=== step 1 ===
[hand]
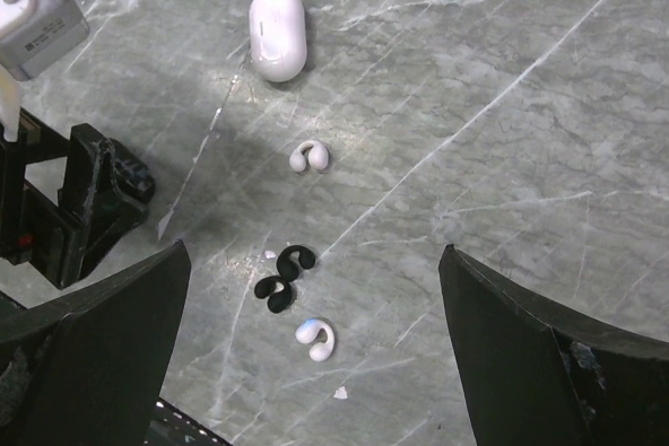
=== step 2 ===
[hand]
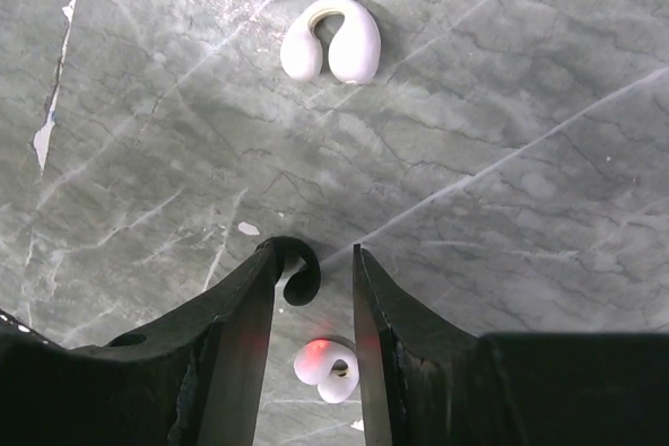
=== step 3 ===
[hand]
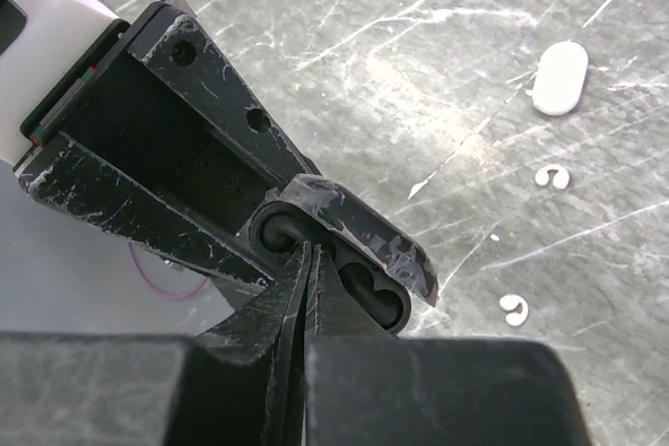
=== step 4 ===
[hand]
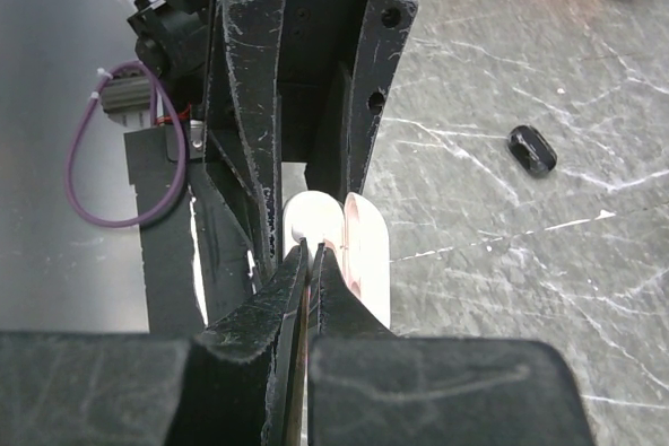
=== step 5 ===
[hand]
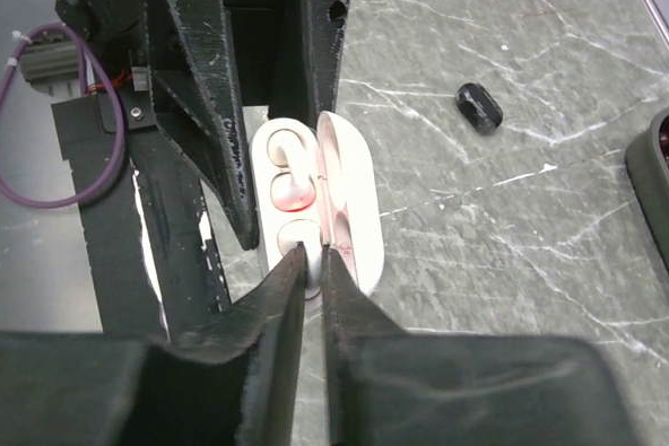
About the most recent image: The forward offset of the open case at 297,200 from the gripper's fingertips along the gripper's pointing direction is 1.5 cm.
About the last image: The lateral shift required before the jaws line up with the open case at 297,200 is 0.5 cm to the left.
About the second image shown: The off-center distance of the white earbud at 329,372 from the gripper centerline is 0.6 cm to the right.
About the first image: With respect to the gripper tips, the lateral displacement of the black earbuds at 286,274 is 2.4 cm to the left.
